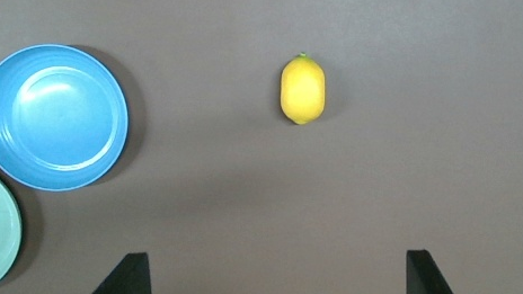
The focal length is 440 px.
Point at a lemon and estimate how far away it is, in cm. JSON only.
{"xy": [302, 89], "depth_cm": 55.1}
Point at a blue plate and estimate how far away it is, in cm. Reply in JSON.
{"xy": [53, 116], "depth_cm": 59.2}
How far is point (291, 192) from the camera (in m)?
0.618
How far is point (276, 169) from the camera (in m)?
0.615
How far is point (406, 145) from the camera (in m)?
0.616
